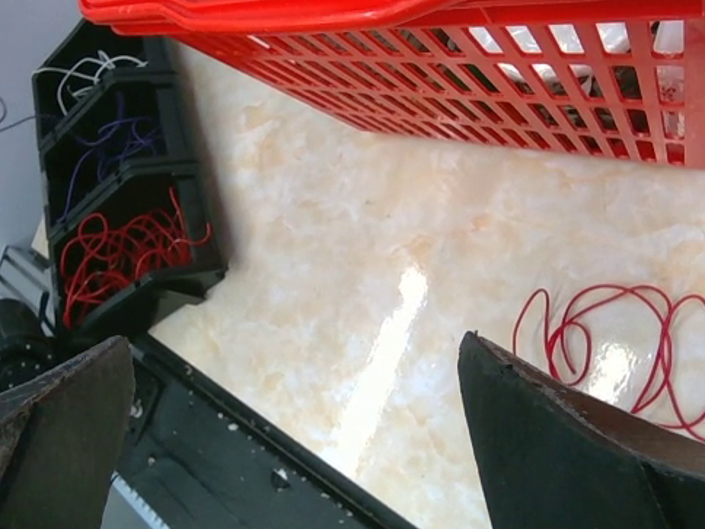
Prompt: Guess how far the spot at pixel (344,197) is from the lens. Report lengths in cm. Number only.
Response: 47.3

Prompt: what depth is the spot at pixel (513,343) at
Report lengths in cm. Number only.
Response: 37.5

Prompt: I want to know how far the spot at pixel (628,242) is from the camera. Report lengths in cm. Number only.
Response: 35.3

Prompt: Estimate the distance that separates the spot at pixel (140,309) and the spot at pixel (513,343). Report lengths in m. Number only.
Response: 0.329

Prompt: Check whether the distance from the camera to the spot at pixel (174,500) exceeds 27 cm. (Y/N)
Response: Y

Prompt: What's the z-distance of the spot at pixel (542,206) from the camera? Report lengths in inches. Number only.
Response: 15.2

